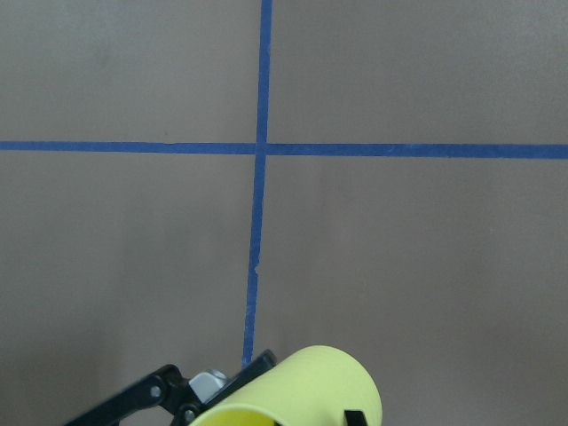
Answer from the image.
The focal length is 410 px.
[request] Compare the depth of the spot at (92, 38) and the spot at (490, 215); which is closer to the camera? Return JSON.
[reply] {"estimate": "spot at (490, 215)"}
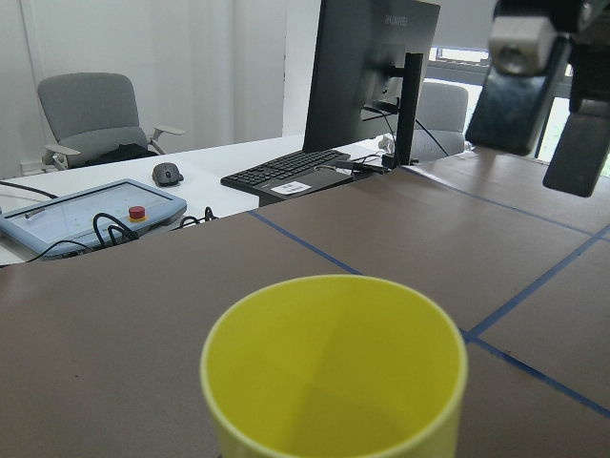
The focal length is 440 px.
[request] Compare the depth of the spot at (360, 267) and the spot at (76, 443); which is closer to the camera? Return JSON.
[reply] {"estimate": "spot at (76, 443)"}
